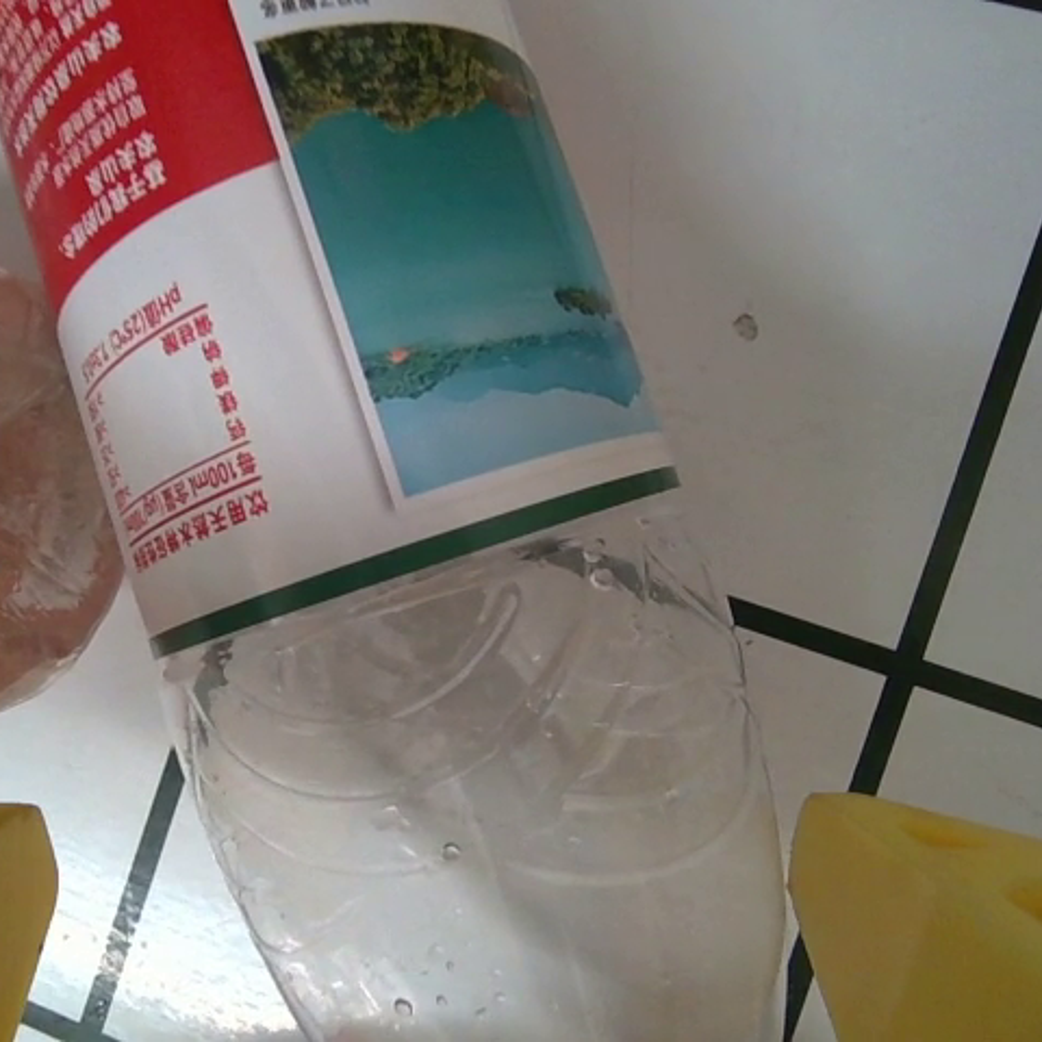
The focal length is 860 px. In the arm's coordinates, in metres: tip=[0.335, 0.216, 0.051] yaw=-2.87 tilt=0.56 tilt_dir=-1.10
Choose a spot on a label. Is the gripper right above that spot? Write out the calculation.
Label: pixel (350, 352)
Where the gripper would land: (420, 846)
Gap right in the image ~ -0.001 m
Gap up in the image ~ 0.048 m
Image right, in the arm's axes = (cos(yaw), sin(yaw)) = (cos(-2.87), sin(-2.87)) = (-0.963, -0.268)
Image up, in the arm's axes = (-sin(yaw), cos(yaw)) = (0.268, -0.963)
Move = gap right * image right + gap up * image up = -0.001 * (-0.963, -0.268) + 0.048 * (0.268, -0.963) = (0.014, -0.046) m
Goal = tip + move = (0.335, 0.216) + (0.014, -0.046) = (0.349, 0.170) m
Length of the move = sqrt(0.014**2 + (-0.046)**2) = 0.048 m
Lined up (within 0.02 m)? 0.048 >= 0.02, so no
